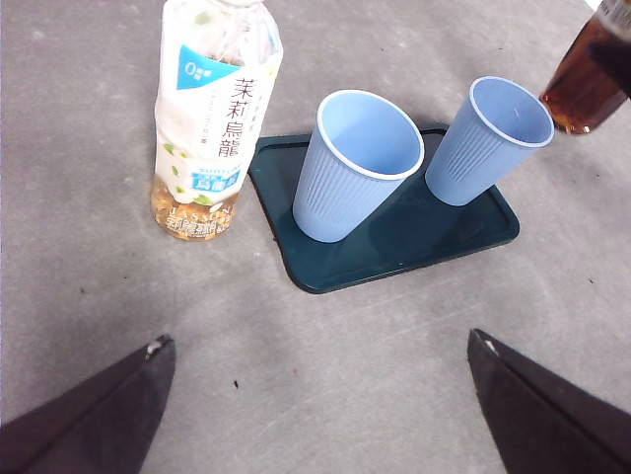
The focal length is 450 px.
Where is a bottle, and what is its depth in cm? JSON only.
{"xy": [212, 119], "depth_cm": 24.6}
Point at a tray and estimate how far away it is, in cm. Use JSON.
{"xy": [414, 238], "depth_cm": 42.2}
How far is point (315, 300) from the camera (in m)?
0.36
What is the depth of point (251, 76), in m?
0.23
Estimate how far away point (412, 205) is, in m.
0.44
